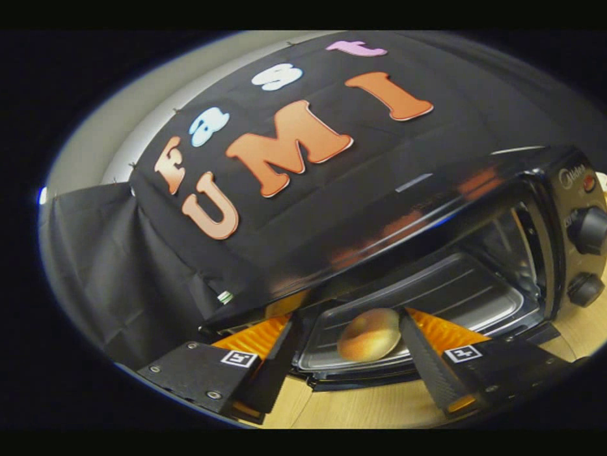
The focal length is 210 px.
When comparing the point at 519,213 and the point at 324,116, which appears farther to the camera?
the point at 324,116

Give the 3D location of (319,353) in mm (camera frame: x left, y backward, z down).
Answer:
(-10, -208, 166)

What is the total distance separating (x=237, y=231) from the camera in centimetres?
90.5

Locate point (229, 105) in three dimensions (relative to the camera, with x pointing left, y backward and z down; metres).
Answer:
(0.343, -0.715, -0.583)

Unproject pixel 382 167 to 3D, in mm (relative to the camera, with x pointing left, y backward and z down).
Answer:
(-251, -646, -236)

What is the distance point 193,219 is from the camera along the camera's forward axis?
0.961 meters

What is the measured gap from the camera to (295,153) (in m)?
0.720

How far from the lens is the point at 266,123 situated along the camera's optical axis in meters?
0.709

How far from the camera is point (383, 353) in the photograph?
138mm

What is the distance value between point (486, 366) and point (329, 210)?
0.723 m

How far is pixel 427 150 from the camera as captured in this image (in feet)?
1.897

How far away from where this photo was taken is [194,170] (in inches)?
34.08

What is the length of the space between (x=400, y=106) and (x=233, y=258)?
989 millimetres

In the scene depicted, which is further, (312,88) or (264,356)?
(312,88)

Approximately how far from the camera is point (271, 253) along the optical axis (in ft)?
2.916

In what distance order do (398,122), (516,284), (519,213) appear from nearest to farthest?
(519,213), (516,284), (398,122)

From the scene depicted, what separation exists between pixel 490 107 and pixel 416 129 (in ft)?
1.200

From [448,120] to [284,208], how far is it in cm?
70.8

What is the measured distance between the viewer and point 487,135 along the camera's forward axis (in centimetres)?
47.8

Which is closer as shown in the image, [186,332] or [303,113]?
[303,113]

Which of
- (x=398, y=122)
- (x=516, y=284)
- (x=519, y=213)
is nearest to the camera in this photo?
(x=519, y=213)

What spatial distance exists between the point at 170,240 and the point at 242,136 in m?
0.776

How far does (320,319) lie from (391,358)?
6.54 inches
